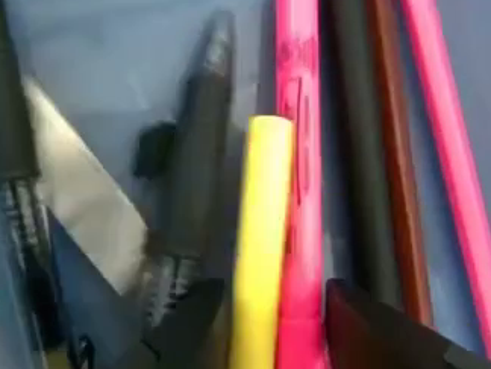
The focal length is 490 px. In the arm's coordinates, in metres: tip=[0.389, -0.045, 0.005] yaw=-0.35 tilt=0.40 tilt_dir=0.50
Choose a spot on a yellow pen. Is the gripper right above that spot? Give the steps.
Yellow pen: pixel (255, 242)
Where the gripper would land: (273, 296)
Gap right in the image ~ -0.008 m
Gap up in the image ~ 0.014 m
Image right, in the arm's axes = (cos(yaw), sin(yaw)) = (cos(-0.35), sin(-0.35)) = (0.939, -0.343)
Image up, in the arm's axes = (-sin(yaw), cos(yaw)) = (0.343, 0.939)
Move = gap right * image right + gap up * image up = -0.008 * (0.939, -0.343) + 0.014 * (0.343, 0.939) = (-0.003, 0.016) m
Target = tip + move = (0.389, -0.045) + (-0.003, 0.016) = (0.386, -0.029) m
Distance to move = sqrt((-0.003)**2 + 0.016**2) = 0.016 m
Lined up (within 0.02 m)? 0.016 < 0.02, so yes
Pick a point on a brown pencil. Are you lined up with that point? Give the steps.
Brown pencil: pixel (402, 198)
Where the gripper would land: (273, 296)
Gap right in the image ~ 0.027 m
Gap up in the image ~ 0.022 m
Image right, in the arm's axes = (cos(yaw), sin(yaw)) = (cos(-0.35), sin(-0.35)) = (0.939, -0.343)
Image up, in the arm's axes = (-sin(yaw), cos(yaw)) = (0.343, 0.939)
Move = gap right * image right + gap up * image up = 0.027 * (0.939, -0.343) + 0.022 * (0.343, 0.939) = (0.033, 0.011) m
Target = tip + move = (0.389, -0.045) + (0.033, 0.011) = (0.422, -0.034) m
Distance to move = sqrt(0.033**2 + 0.011**2) = 0.035 m
Lined up (within 0.02 m)? 0.035 >= 0.02, so no
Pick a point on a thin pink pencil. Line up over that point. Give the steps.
Thin pink pencil: pixel (444, 166)
Where the gripper would land: (273, 296)
Gap right in the image ~ 0.043 m
Gap up in the image ~ 0.030 m
Image right, in the arm's axes = (cos(yaw), sin(yaw)) = (cos(-0.35), sin(-0.35)) = (0.939, -0.343)
Image up, in the arm's axes = (-sin(yaw), cos(yaw)) = (0.343, 0.939)
Move = gap right * image right + gap up * image up = 0.043 * (0.939, -0.343) + 0.030 * (0.343, 0.939) = (0.051, 0.013) m
Target = tip + move = (0.389, -0.045) + (0.051, 0.013) = (0.440, -0.032) m
Distance to move = sqrt(0.051**2 + 0.013**2) = 0.053 m
Lined up to begin with (within 0.02 m)? 0.053 >= 0.02, so no
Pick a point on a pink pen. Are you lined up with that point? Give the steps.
Pink pen: pixel (299, 119)
Where the gripper would land: (273, 296)
Gap right in the image ~ 0.002 m
Gap up in the image ~ 0.038 m
Image right, in the arm's axes = (cos(yaw), sin(yaw)) = (cos(-0.35), sin(-0.35)) = (0.939, -0.343)
Image up, in the arm's axes = (-sin(yaw), cos(yaw)) = (0.343, 0.939)
Move = gap right * image right + gap up * image up = 0.002 * (0.939, -0.343) + 0.038 * (0.343, 0.939) = (0.015, 0.035) m
Target = tip + move = (0.389, -0.045) + (0.015, 0.035) = (0.404, -0.010) m
Distance to move = sqrt(0.015**2 + 0.035**2) = 0.038 m
Lined up (within 0.02 m)? 0.038 >= 0.02, so no
